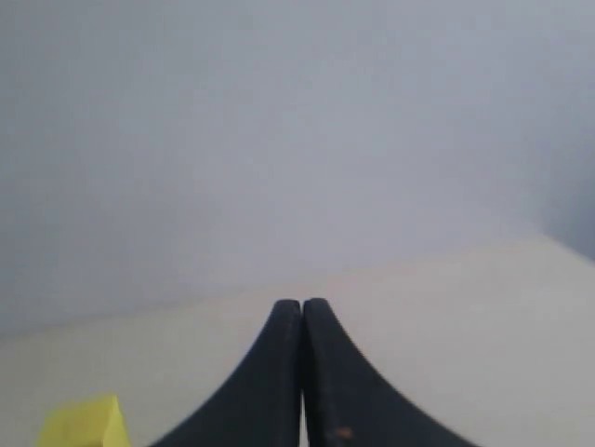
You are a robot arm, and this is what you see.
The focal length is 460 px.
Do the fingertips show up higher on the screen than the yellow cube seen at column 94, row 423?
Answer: Yes.
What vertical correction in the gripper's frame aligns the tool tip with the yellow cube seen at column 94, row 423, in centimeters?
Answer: Down 24.0 cm.
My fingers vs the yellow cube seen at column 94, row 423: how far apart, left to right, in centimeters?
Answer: Left 17.2 cm.
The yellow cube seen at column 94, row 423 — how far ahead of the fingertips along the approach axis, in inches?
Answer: 8.2 in.
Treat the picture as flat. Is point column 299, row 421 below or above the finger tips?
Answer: Below.
